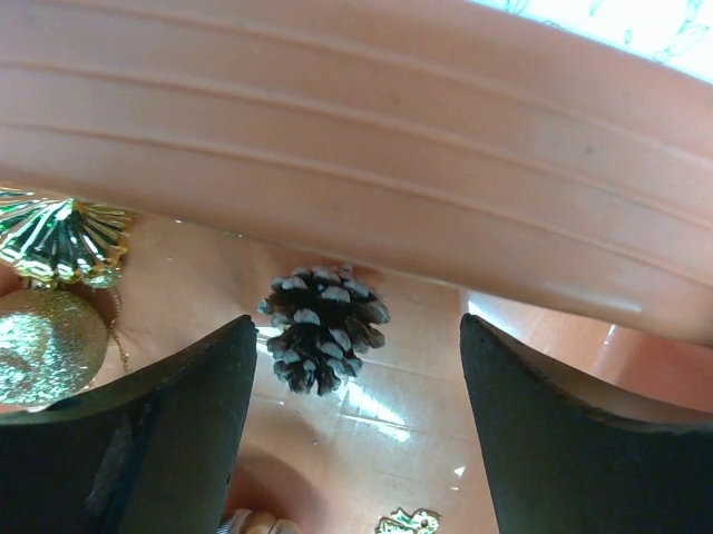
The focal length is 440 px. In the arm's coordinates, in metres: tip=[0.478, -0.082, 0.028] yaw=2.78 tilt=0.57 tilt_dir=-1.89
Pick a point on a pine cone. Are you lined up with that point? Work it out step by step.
Pine cone: at (325, 310)
Where the gripper would land: (355, 328)
Offset right in the picture ≈ -0.007 m
Offset up in the picture ≈ 0.013 m
Picture right, in the arm's axes = (cos(yaw), sin(yaw)) = (cos(2.78), sin(2.78)) = (-0.935, 0.354)
Picture up, in the arm's axes = (-sin(yaw), cos(yaw)) = (-0.354, -0.935)
Move = offset right × picture right + offset up × picture up = -0.007 × (-0.935, 0.354) + 0.013 × (-0.354, -0.935) = (0.002, -0.015) m
Target = tip + move = (0.478, -0.082) + (0.002, -0.015) = (0.480, -0.097) m
Distance to move = √(0.002² + (-0.015)²) = 0.015 m
Lined up (within 0.02 m)? 0.015 < 0.02, so yes
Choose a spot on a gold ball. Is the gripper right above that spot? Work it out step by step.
Gold ball: at (52, 333)
Where the gripper would land: (355, 328)
Offset right in the picture ≈ -0.091 m
Offset up in the picture ≈ 0.007 m
Picture right, in the arm's axes = (cos(yaw), sin(yaw)) = (cos(2.78), sin(2.78)) = (-0.935, 0.354)
Picture up, in the arm's axes = (-sin(yaw), cos(yaw)) = (-0.354, -0.935)
Move = offset right × picture right + offset up × picture up = -0.091 × (-0.935, 0.354) + 0.007 × (-0.354, -0.935) = (0.083, -0.039) m
Target = tip + move = (0.478, -0.082) + (0.083, -0.039) = (0.561, -0.121) m
Distance to move = √(0.083² + (-0.039)²) = 0.092 m
Lined up (within 0.02 m)? 0.092 ≥ 0.02, so no
